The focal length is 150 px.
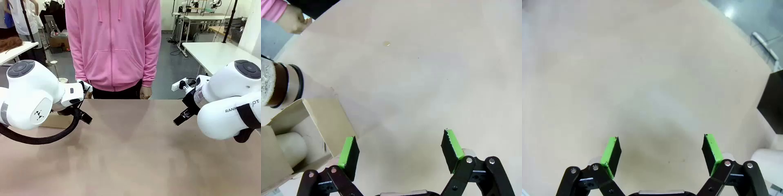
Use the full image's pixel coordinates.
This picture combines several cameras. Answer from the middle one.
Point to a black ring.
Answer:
[301, 82]

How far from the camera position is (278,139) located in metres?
0.190

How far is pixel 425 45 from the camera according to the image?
0.238m

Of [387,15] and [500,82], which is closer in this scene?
[500,82]

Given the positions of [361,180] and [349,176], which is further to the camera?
[361,180]

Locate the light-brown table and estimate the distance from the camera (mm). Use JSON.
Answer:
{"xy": [423, 73], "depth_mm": 237}

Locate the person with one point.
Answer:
(294, 19)

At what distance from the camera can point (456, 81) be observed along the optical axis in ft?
0.748

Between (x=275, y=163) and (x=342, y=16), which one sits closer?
(x=275, y=163)

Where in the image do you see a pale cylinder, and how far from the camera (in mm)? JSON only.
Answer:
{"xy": [291, 147], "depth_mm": 210}

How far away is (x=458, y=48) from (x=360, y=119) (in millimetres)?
212

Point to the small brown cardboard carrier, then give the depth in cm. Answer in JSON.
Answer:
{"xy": [326, 122], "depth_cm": 18.1}

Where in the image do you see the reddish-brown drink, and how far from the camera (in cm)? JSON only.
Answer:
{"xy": [280, 88], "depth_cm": 21.3}

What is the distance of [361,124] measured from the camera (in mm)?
247

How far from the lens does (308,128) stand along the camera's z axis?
0.262m

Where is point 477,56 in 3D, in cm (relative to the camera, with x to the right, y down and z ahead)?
(15.1, -7.6, 22.4)

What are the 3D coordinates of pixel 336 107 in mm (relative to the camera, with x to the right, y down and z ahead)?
(-90, 12, 234)

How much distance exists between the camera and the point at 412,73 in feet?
0.785

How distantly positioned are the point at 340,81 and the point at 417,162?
0.640 ft

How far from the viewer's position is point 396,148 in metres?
0.237

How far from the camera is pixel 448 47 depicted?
9.15 inches

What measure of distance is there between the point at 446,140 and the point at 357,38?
231 mm

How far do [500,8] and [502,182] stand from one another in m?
0.345
